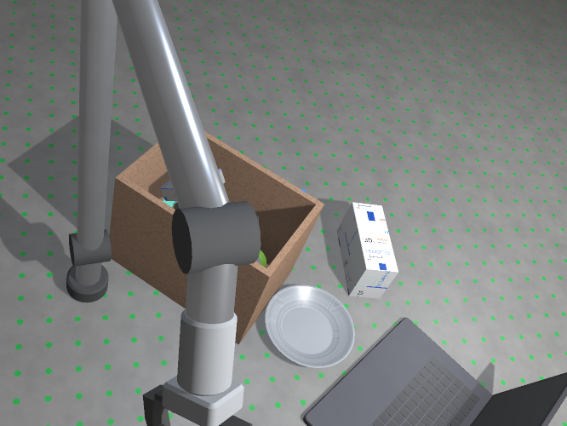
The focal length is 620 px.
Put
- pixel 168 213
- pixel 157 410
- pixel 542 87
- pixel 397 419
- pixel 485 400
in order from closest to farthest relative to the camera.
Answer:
pixel 157 410 < pixel 168 213 < pixel 397 419 < pixel 485 400 < pixel 542 87

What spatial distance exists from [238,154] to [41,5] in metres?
0.845

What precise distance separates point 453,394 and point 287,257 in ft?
1.396

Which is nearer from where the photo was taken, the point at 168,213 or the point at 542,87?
the point at 168,213

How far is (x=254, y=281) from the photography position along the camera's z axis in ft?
3.234

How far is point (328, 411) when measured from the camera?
1072mm

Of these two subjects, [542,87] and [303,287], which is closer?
[303,287]

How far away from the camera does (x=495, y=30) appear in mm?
2179

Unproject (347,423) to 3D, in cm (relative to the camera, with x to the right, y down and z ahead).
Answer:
(11.0, 35.9, 106.9)

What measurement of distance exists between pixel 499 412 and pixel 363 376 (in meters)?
0.239

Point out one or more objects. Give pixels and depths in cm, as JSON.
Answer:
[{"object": "laptop", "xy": [430, 410], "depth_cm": 112.9}, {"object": "box", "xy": [366, 250], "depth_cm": 121.7}, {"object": "plate", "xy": [310, 326], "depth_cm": 118.2}]

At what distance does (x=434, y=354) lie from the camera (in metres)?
1.212

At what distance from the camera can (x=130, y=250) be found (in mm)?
1110

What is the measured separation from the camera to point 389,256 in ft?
4.020

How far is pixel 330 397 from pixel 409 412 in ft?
0.479

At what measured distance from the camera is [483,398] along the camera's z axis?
3.865 feet

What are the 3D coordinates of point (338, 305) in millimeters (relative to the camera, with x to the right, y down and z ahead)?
(106, 179, 1210)

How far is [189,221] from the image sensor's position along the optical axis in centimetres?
48.8
